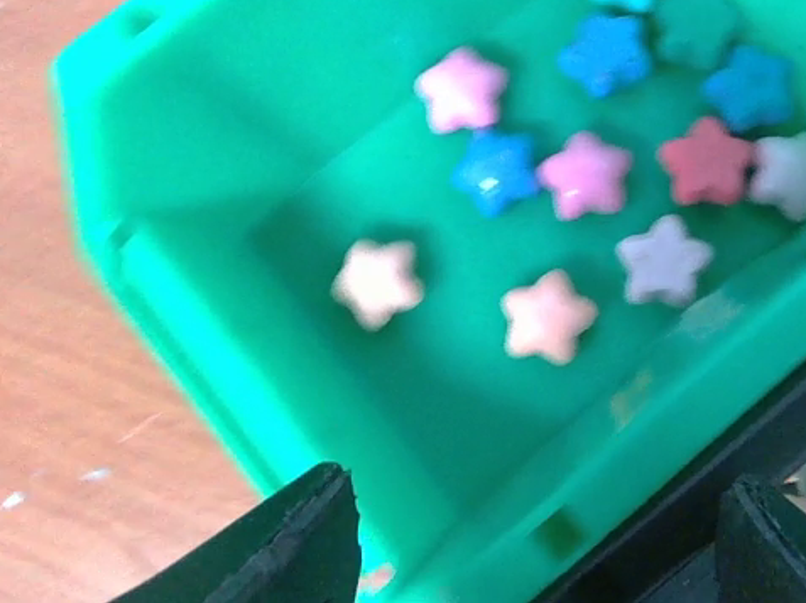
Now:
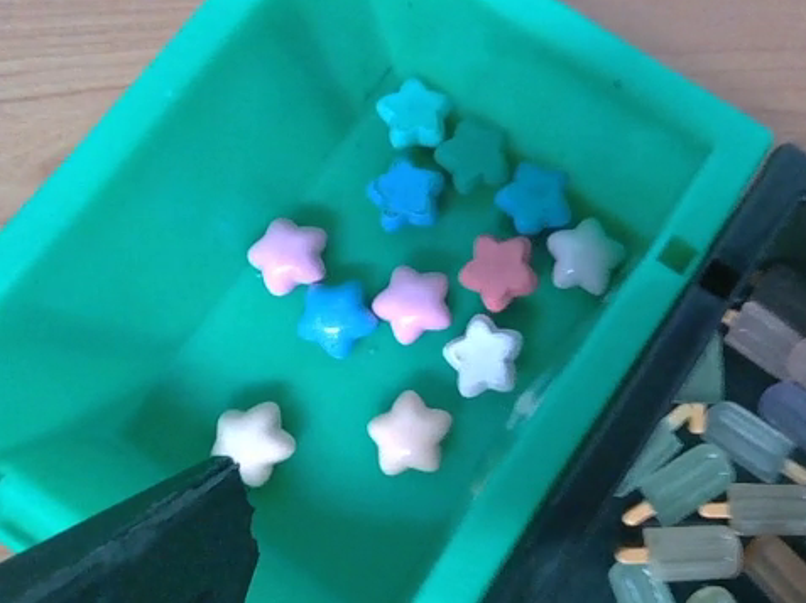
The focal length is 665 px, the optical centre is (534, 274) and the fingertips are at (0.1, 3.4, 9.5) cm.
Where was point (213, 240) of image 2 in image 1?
[387, 53]
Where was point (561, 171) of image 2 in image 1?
[791, 64]
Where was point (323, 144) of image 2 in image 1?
out of view
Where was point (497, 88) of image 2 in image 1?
out of view
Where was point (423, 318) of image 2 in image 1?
[591, 196]
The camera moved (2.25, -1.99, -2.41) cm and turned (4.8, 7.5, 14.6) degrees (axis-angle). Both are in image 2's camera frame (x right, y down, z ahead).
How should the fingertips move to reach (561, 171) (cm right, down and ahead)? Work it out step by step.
Match in image 1: (791, 64)
Lens distortion: small
Corrected for the turn = (791, 64) rotated by (-4.8, -7.5, -14.6) degrees = (641, 86)
Shift in y = 86 - 171 = -85 px
Pixels from centre = 86 - 274 = -188 px
Depth = (focal length * move down - pixels from centre * move ahead) / shift = (665 * (-1.99) - (-188) * (-2.41)) / (-85) = (-1323.35 - 453.08) / (-85) = -1776.43 / (-85) = 20.9 cm
Right of the camera = (x - centre x) * depth / focal length = (561 - 534) * 20.9 / 665 = 0.8 cm
Down from the camera = (y - centre y) * depth / focal length = (171 - 274) * 20.9 / 665 = -3.2 cm
Offset = (right, down, depth) - fingertips = (0.8, -3.2, 20.9) - (0.1, 3.4, 9.5) = (0.7, -6.6, 11.4) cm
Between the fingers? no
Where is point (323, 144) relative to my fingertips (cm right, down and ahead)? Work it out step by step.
Match in image 1: out of view, so can't triangulate
Estimated depth ~ 20.9 cm
Right of the camera = (x - centre x) * depth / focal length = (323 - 534) * 20.9 / 665 = -6.6 cm
Down from the camera = (y - centre y) * depth / focal length = (144 - 274) * 20.9 / 665 = -4.1 cm
Offset = (right, down, depth) - fingertips = (-6.6, -4.1, 20.9) - (0.1, 3.4, 9.5) = (-6.7, -7.5, 11.4) cm
Between the fingers? no
